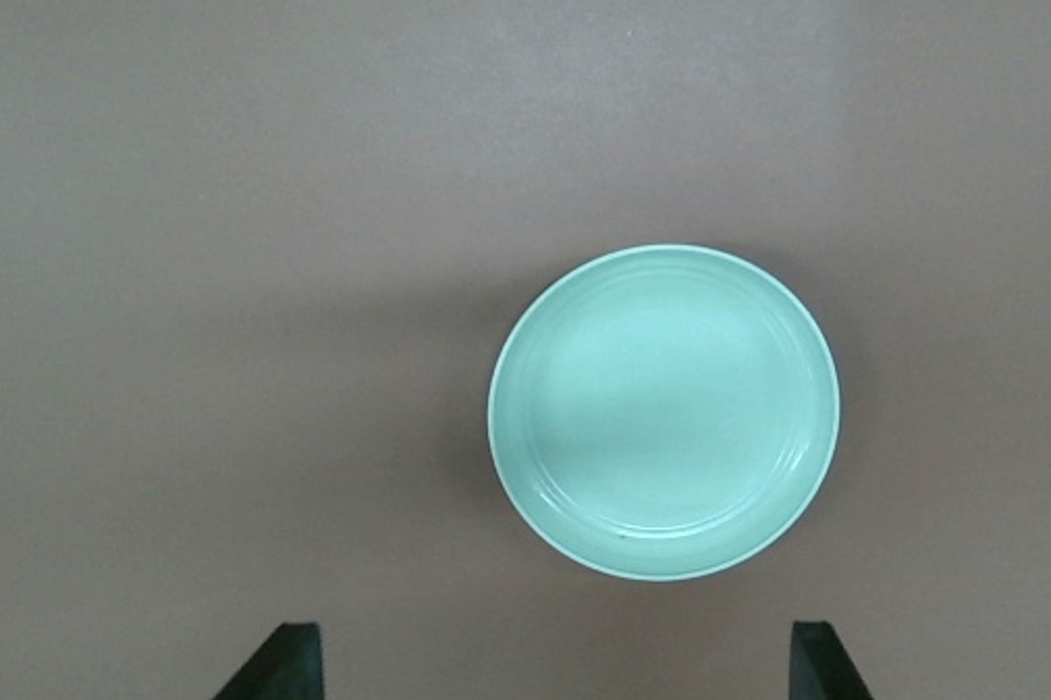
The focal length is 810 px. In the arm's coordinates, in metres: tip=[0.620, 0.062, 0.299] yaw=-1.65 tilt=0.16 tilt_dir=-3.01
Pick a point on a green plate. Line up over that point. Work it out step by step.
Green plate: at (665, 410)
Where the gripper would land: (571, 321)
Error right in the image ≈ 0.054 m
Error up in the image ≈ -0.055 m
Image right, in the arm's axes = (cos(yaw), sin(yaw)) = (cos(-1.65), sin(-1.65)) = (-0.079, -0.997)
Image up, in the arm's axes = (-sin(yaw), cos(yaw)) = (0.997, -0.079)
Move = error right × image right + error up × image up = 0.054 × (-0.079, -0.997) + (-0.055) × (0.997, -0.079) = (-0.059, -0.049) m
Goal = tip + move = (0.620, 0.062) + (-0.059, -0.049) = (0.561, 0.013) m
Length of the move = √((-0.059)² + (-0.049)²) = 0.077 m
Lined up before moving (within 0.02 m)? 0.077 ≥ 0.02, so no
